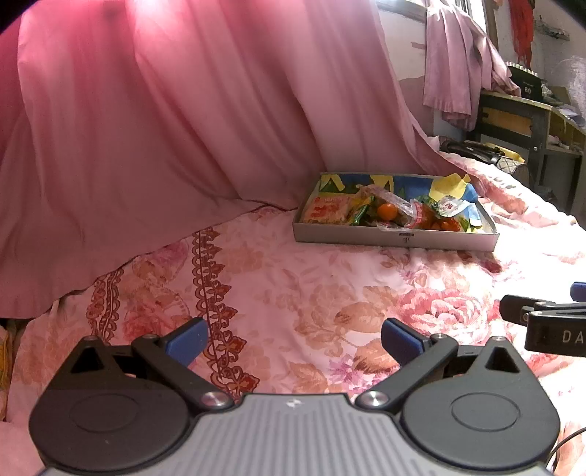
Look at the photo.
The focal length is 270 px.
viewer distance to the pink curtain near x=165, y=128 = 47.8 cm.
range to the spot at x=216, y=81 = 45.0 cm.
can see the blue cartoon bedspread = No.
